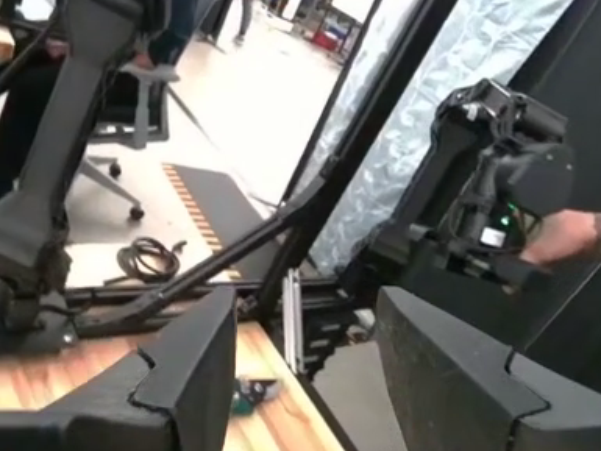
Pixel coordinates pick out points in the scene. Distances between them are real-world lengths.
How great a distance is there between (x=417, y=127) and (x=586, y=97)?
27.37 inches

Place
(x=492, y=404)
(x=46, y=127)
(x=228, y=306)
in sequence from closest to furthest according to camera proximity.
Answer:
(x=492, y=404) → (x=228, y=306) → (x=46, y=127)

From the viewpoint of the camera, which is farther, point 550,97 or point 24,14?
point 550,97

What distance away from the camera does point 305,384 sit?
0.738 metres

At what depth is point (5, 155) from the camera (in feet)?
5.556

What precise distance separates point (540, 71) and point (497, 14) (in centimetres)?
31.8

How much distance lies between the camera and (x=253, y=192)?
3.395 metres

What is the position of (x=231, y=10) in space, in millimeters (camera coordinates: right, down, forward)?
(-752, -2328, 5439)

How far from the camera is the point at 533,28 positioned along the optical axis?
203.6cm

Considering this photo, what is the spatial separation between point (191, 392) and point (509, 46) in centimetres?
233.6

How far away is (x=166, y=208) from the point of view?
281.4 cm

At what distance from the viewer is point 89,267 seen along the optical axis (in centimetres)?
69.9

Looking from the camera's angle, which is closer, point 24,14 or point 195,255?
point 195,255

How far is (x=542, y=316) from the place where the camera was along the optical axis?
209.6cm

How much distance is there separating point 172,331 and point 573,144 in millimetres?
2164

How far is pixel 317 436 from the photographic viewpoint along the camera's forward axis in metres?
0.667

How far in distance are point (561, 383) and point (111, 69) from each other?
47.5cm

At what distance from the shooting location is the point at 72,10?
17.07 inches

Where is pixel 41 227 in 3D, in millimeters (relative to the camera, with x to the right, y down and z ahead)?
(-258, 2, 485)

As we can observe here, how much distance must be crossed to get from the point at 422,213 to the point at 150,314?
0.480 metres

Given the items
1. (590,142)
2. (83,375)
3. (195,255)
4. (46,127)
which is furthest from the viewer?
(590,142)

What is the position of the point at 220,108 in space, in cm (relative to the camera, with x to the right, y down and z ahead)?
(-68.9, -100.0, 430.1)

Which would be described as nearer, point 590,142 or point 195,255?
point 195,255
